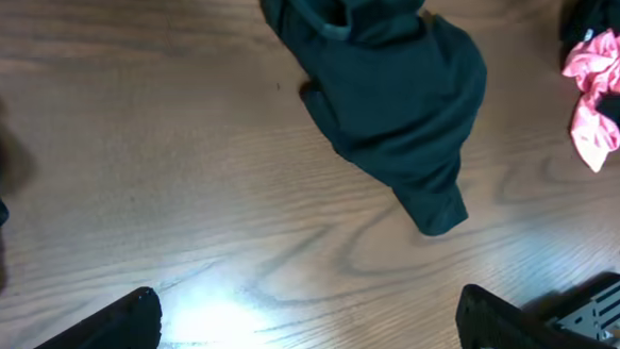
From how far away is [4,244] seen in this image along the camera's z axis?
0.798 feet

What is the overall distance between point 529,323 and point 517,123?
0.468m

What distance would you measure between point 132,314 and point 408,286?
35.7 centimetres

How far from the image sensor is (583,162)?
52.1 cm

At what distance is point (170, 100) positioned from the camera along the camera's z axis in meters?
0.292

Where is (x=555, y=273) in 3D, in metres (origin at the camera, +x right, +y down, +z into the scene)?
(0.349, 0.142, 0.491)

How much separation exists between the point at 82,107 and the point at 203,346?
223 mm

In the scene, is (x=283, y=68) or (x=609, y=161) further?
(x=609, y=161)

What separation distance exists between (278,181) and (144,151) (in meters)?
0.119

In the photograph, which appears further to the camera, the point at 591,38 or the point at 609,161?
the point at 609,161

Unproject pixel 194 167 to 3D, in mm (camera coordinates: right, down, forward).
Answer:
(-101, -6, 299)

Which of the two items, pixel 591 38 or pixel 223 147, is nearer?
pixel 223 147

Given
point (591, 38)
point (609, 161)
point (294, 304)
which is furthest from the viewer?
point (609, 161)

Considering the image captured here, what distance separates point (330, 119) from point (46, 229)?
0.830ft

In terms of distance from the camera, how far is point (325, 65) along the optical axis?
0.315 m

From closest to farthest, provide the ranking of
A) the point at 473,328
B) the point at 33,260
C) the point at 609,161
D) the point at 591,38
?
the point at 473,328
the point at 33,260
the point at 591,38
the point at 609,161

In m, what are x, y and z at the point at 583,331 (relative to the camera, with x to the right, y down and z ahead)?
(0.367, 0.211, 0.463)

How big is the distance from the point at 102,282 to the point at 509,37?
541 millimetres

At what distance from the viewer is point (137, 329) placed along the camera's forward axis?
3.20 inches

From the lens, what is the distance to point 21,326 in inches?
9.68

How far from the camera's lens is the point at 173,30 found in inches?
11.58

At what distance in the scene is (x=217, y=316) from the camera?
0.303 meters

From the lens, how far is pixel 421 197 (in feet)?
1.224
